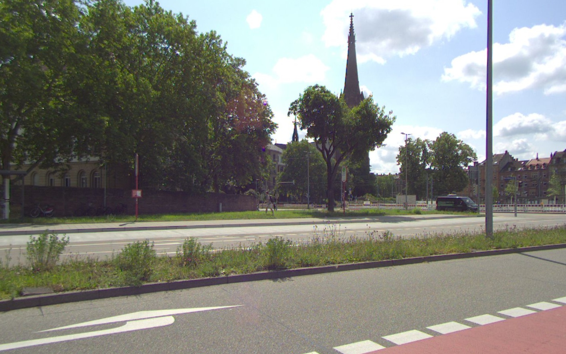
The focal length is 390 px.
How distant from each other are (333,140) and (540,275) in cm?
2703

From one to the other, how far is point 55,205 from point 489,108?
29.6m

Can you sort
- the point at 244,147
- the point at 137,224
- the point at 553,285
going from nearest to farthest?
the point at 553,285
the point at 137,224
the point at 244,147

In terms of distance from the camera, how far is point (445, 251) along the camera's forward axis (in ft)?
31.9

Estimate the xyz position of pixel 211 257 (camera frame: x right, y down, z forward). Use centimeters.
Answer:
(-145, 155, 781)

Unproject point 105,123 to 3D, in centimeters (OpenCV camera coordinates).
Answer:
(-1210, -351, 2638)

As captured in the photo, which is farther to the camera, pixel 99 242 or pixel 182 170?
pixel 182 170

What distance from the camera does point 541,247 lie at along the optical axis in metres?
11.7

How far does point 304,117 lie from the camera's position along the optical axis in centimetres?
3476

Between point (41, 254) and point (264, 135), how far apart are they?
41329 mm

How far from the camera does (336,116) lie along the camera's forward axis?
113 feet

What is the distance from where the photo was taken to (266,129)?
48.5m

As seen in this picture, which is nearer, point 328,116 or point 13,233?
point 13,233

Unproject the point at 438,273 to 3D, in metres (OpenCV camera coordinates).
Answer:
(2.93, 1.75, 7.53)

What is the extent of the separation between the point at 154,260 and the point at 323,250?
3.49 metres

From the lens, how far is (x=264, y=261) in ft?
24.3

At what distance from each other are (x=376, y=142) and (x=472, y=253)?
982 inches

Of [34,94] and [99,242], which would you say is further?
[34,94]

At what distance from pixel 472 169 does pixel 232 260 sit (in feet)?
139

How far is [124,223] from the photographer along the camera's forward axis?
18.7 m

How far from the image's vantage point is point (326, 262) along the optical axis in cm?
764

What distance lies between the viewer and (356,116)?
3396cm

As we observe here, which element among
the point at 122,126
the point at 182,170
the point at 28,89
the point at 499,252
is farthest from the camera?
the point at 182,170
